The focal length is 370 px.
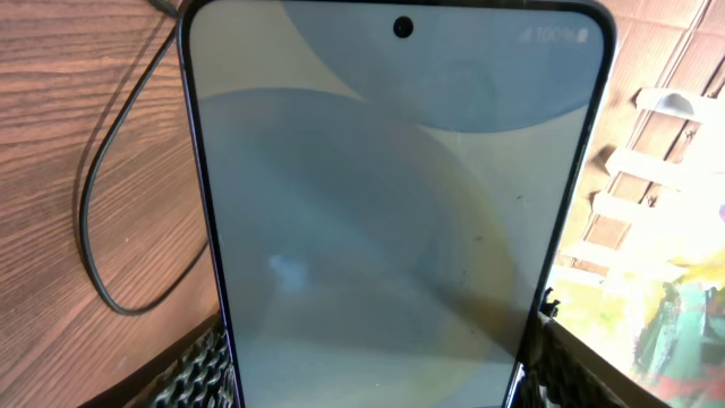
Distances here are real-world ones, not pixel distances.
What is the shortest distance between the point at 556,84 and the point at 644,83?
937 mm

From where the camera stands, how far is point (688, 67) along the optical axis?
757mm

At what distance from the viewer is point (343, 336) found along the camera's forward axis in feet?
0.305

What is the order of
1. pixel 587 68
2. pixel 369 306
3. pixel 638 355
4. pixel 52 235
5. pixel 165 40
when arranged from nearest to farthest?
pixel 587 68, pixel 369 306, pixel 52 235, pixel 165 40, pixel 638 355

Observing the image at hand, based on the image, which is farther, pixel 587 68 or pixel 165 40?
pixel 165 40

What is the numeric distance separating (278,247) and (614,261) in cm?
113.0

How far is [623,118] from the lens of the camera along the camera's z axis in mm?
812

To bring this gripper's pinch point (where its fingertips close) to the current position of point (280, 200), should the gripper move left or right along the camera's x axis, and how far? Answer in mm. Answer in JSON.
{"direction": "left", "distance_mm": 17}

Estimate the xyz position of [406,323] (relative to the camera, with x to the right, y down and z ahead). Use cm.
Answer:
(1.0, 2.9, 9.1)

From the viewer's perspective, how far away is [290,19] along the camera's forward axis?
0.064 m

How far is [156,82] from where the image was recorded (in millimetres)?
297

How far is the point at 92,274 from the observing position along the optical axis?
264mm

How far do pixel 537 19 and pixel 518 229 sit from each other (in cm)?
4.1

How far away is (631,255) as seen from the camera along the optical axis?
0.957 meters

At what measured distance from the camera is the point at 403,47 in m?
0.066

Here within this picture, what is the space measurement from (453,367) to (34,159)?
0.801ft

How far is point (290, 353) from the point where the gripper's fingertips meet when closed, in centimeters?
1.9

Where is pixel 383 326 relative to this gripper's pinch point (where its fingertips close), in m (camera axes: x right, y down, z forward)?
(0.006, -0.003, -0.004)

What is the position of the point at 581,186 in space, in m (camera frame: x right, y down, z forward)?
(0.530, -0.045, 0.890)

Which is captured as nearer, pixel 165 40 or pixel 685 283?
pixel 165 40

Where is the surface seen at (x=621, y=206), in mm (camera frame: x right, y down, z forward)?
(637, 5, 902)

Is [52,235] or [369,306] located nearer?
[369,306]

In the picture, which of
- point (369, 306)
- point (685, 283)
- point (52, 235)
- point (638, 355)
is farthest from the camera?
point (638, 355)

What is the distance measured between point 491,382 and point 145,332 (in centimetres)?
36.6

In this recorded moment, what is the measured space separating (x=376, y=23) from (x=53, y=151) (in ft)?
0.785

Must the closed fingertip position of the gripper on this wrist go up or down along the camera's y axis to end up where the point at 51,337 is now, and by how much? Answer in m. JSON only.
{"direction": "down", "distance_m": 0.054}

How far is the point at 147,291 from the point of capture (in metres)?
0.345
